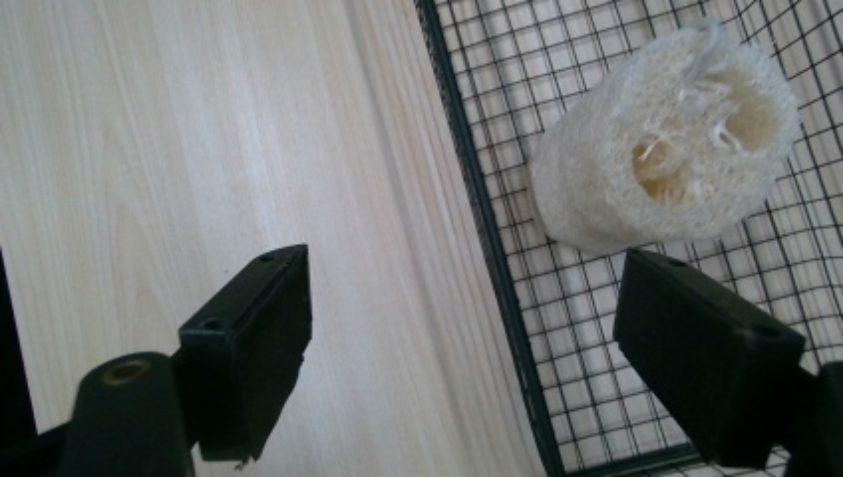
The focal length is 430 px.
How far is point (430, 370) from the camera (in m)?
0.208
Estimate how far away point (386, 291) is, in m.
0.212
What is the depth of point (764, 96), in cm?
12.2
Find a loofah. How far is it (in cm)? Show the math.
Pixel: (661, 158)
Endpoints: (603, 80), (731, 227)
Span in pixels = √((731 − 603)² + (227 − 80)²) = 195 px
Actual span ≈ 5.9 cm
Distance from the camera = focal length × actual span / span in pixels = 430 × 5.9 / 195 = 13.0 cm
